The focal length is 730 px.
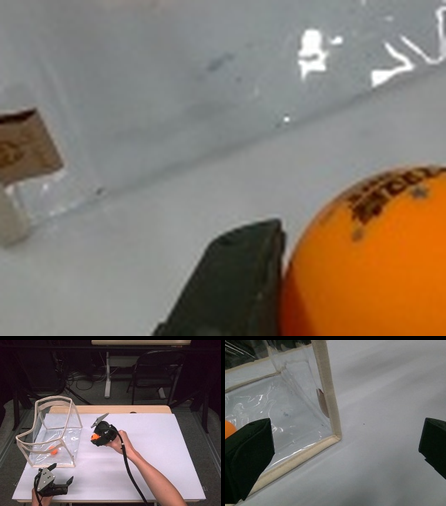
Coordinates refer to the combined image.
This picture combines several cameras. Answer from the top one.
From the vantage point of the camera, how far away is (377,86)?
0.856 feet

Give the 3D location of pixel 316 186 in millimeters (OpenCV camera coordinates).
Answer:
(32, 6, 245)

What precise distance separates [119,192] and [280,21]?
0.09 meters

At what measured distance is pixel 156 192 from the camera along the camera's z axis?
25.1 cm

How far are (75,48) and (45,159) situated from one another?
7.2 centimetres

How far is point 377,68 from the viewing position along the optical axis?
0.26 m

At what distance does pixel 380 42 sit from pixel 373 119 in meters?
0.03

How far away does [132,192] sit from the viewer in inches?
9.92

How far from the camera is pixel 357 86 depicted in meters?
0.26

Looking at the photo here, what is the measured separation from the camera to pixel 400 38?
269mm

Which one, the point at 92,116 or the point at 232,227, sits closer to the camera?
the point at 232,227

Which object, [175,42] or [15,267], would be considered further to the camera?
[175,42]

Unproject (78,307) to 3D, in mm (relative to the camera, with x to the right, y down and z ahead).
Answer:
(-44, 44, 235)

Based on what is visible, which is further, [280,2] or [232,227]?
[280,2]

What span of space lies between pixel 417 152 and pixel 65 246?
0.12 m

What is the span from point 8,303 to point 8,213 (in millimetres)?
29

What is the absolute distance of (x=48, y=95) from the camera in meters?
0.28

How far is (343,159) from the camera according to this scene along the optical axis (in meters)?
0.25

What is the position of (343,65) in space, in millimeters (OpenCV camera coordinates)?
(44, -37, 267)

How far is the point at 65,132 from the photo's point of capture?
0.27 metres

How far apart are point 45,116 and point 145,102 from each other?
0.113 feet
